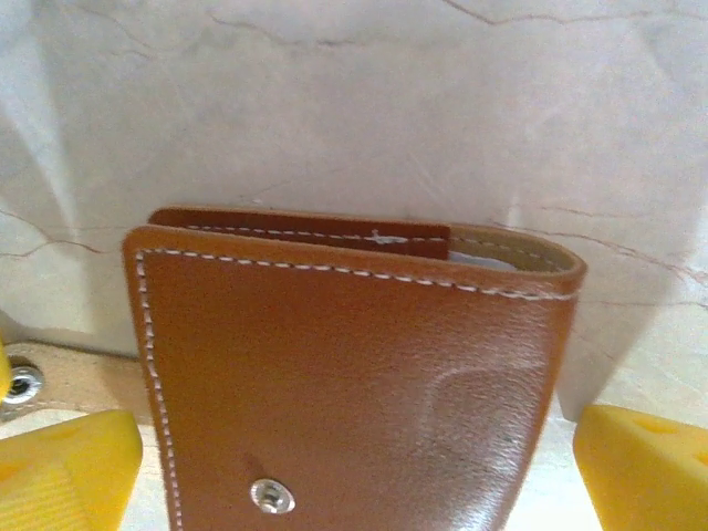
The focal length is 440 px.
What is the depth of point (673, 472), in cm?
6.6
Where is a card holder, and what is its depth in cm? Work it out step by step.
Location: (350, 376)
Endpoints: (143, 368), (558, 368)
Apparent size = 558 - 143 = 415 px
Physical size: about 7.2 cm
Distance = focal length * physical size / apparent size = 440 * 7.2 / 415 = 7.6 cm
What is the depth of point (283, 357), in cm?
7.3
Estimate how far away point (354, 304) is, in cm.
6.7
